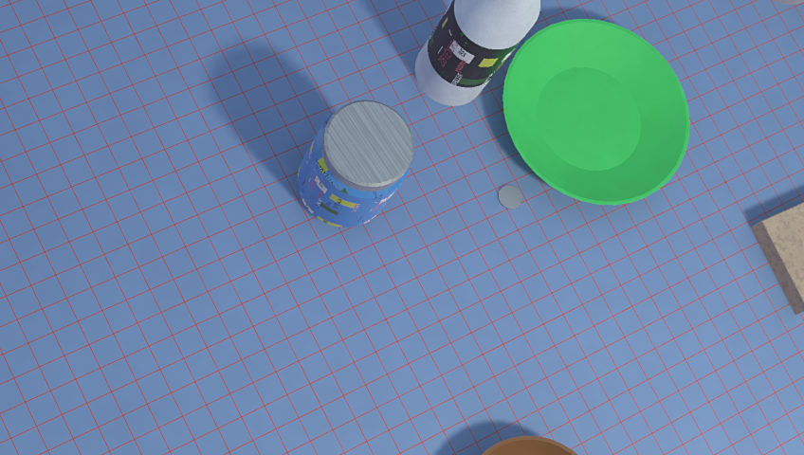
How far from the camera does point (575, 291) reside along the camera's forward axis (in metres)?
1.143

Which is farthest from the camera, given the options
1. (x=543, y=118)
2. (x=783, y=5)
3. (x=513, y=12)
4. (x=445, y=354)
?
(x=783, y=5)

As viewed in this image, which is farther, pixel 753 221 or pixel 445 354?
pixel 753 221

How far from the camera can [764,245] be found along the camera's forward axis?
1.190 m

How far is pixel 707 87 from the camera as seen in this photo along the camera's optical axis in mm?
1230

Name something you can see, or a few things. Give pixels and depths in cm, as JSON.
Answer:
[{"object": "jar", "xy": [356, 163], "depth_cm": 101.9}, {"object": "plate", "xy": [596, 112], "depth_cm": 119.1}]

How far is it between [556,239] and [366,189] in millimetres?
202

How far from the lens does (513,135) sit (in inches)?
45.05

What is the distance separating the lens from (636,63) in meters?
1.203

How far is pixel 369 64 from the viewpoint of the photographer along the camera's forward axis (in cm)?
115.6

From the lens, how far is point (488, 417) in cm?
109.4

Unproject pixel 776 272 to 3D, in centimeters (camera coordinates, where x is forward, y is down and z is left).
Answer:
(118.8, 3.8, -31.4)

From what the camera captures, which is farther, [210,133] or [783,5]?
[783,5]

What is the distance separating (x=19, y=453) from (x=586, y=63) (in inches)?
21.94

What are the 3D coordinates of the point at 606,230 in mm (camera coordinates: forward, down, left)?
(1166, 3, -168)

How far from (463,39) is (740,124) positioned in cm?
30.3

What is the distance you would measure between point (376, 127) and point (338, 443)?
23.7 cm

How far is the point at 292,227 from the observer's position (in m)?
1.100
